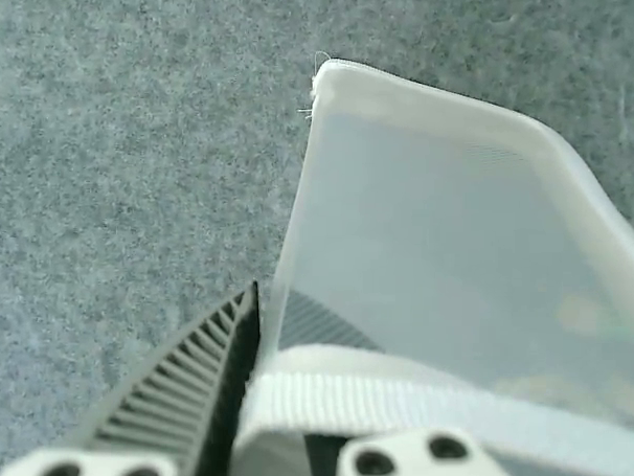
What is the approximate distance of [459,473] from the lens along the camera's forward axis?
53 mm

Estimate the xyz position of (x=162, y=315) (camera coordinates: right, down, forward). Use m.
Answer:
(-0.084, 0.042, 0.256)

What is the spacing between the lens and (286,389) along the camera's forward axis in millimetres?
69

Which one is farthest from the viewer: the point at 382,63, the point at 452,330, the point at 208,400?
the point at 382,63

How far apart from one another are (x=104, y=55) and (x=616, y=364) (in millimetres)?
276

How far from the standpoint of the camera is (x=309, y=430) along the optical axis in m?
0.062

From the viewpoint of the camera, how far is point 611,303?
19.0 cm

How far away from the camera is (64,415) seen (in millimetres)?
259

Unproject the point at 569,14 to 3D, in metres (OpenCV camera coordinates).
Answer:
(0.134, -0.119, 0.256)

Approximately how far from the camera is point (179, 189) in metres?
0.250

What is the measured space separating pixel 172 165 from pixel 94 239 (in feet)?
0.188

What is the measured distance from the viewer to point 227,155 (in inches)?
9.86

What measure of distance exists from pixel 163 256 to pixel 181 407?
0.199m

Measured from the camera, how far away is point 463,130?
20.0 centimetres

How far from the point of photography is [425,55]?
0.254m

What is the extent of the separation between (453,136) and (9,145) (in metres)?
0.224

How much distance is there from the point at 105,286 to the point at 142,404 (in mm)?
210

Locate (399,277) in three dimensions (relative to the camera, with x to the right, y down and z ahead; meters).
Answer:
(0.031, 0.015, 0.181)

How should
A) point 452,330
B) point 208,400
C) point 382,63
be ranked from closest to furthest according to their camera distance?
point 208,400 → point 452,330 → point 382,63

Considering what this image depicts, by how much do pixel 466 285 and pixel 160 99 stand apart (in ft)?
0.586

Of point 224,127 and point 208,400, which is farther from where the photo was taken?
point 224,127

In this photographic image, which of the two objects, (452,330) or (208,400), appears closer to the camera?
(208,400)

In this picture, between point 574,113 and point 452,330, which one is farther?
point 574,113
